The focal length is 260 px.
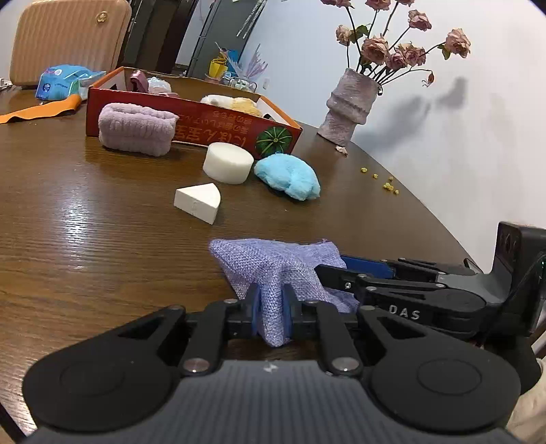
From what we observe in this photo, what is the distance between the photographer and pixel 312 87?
127.7 centimetres

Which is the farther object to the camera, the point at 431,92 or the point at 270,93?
the point at 270,93

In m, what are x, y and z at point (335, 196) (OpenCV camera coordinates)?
(0.105, -0.052, 0.412)

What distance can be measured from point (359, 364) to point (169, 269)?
159mm

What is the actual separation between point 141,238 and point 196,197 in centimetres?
6.4

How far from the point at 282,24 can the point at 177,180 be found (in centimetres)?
221.1

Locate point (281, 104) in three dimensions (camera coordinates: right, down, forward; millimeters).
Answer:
(62, -821, 1564)

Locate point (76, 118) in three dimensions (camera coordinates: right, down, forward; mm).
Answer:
(-318, -177, 295)

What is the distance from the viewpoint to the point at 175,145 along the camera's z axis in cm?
33.5

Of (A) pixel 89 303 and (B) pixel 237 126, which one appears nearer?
(A) pixel 89 303

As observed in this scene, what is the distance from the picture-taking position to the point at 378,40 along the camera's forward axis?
17.47 inches

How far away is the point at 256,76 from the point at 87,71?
78.65 inches

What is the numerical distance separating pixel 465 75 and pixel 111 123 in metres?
0.891

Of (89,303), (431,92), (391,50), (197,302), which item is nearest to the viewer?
(89,303)

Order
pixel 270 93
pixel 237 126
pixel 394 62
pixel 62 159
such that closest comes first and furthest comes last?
pixel 62 159 → pixel 237 126 → pixel 394 62 → pixel 270 93

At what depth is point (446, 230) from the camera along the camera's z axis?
0.583 m

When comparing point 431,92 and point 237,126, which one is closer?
point 237,126

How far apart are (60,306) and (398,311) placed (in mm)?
217

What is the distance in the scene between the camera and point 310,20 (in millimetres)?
1308

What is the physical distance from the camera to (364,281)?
172 mm

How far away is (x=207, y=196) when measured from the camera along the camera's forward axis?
9.26 inches

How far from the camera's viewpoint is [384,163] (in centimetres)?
81.9

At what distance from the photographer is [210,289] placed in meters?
0.182
